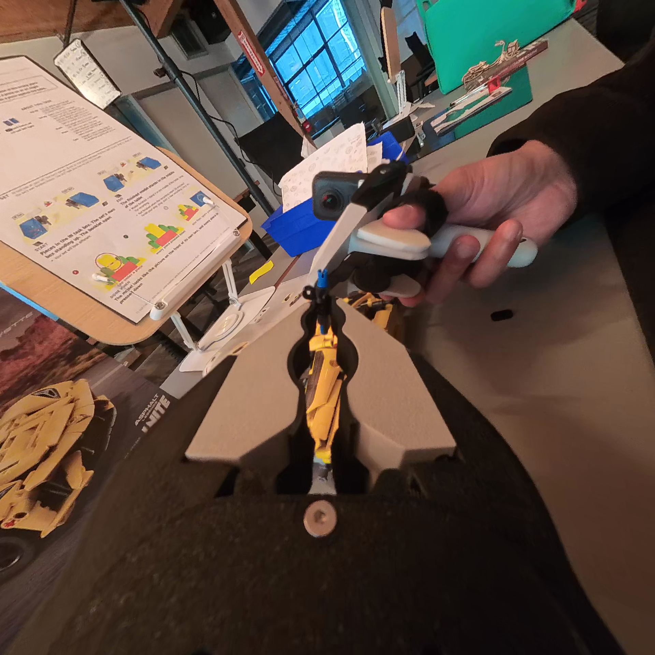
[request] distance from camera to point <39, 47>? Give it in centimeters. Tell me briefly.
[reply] Its depth is about 285.6 cm.
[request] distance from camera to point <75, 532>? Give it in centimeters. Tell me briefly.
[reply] Its depth is about 31.5 cm.
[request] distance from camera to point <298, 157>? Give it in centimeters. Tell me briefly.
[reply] Its depth is about 147.2 cm.
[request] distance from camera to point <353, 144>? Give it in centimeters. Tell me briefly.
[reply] Its depth is about 59.2 cm.
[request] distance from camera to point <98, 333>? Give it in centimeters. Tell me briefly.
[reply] Its depth is about 36.5 cm.
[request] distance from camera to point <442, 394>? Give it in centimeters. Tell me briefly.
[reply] Its depth is about 8.0 cm.
